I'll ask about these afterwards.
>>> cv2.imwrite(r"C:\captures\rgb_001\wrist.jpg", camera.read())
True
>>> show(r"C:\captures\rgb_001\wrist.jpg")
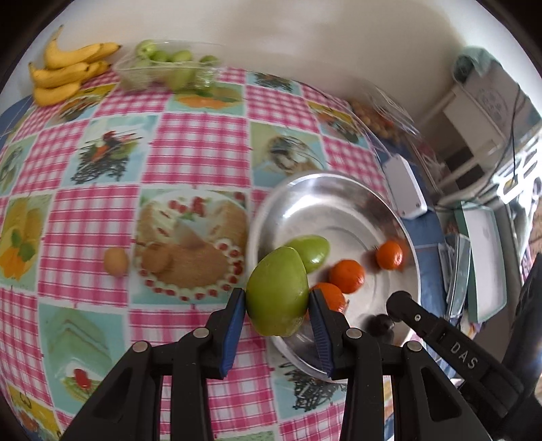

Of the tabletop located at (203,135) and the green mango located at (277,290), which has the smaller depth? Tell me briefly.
The green mango is nearer the lens.
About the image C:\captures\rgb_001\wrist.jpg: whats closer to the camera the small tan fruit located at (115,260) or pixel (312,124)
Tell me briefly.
Going with the small tan fruit located at (115,260).
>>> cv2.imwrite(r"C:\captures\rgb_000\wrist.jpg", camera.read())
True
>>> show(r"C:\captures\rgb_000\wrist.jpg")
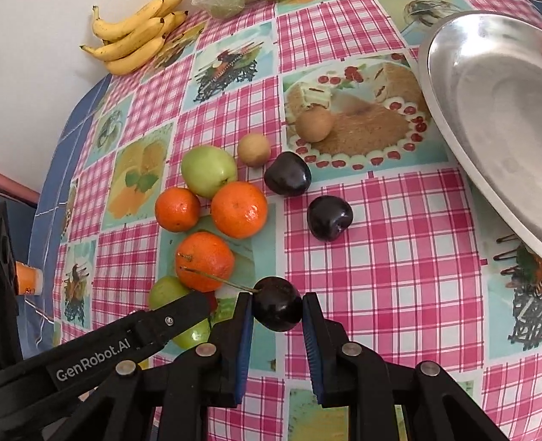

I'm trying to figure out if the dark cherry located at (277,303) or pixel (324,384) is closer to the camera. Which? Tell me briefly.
Should be pixel (324,384).
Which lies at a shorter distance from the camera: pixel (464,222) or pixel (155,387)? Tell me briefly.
Looks like pixel (155,387).
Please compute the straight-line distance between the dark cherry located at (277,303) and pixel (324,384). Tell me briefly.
approx 5.0 centimetres
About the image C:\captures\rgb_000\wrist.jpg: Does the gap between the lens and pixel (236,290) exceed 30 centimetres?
no
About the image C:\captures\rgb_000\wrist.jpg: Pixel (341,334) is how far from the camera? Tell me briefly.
8.4 centimetres.
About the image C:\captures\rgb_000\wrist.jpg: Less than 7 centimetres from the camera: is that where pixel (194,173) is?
no
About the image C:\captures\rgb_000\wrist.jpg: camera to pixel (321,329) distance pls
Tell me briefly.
The camera is 8.4 centimetres from pixel (321,329).
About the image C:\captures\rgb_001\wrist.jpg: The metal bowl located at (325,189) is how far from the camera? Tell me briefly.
23.9 centimetres, roughly.
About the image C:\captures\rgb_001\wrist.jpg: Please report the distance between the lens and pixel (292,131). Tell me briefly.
Roughly 28.2 centimetres from the viewpoint.
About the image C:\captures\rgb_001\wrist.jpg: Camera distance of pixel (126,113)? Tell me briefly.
About 19.7 centimetres.
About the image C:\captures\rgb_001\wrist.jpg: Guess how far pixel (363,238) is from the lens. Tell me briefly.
Looks like 25.6 centimetres.
